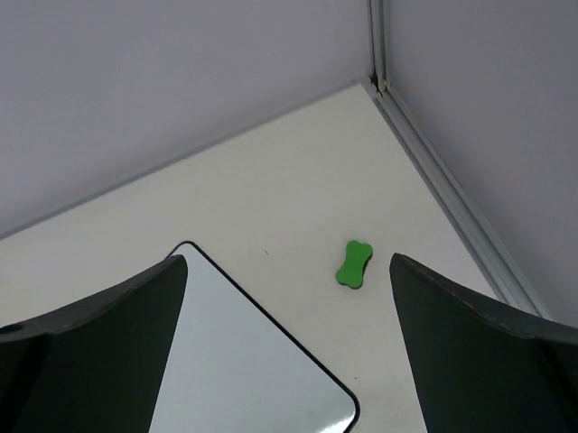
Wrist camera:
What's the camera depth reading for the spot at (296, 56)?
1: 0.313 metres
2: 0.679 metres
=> 2
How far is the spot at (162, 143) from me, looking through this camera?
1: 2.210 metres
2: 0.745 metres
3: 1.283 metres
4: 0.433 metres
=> 2
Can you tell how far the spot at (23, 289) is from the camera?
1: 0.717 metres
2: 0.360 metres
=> 1
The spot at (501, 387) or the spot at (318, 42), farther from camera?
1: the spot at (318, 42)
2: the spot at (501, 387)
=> 1
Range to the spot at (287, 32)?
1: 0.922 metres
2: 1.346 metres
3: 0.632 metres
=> 3
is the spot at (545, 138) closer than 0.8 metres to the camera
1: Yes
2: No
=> 1
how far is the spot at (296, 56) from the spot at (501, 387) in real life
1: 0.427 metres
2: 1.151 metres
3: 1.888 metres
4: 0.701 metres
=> 4
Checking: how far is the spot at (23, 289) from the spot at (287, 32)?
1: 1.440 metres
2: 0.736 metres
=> 2
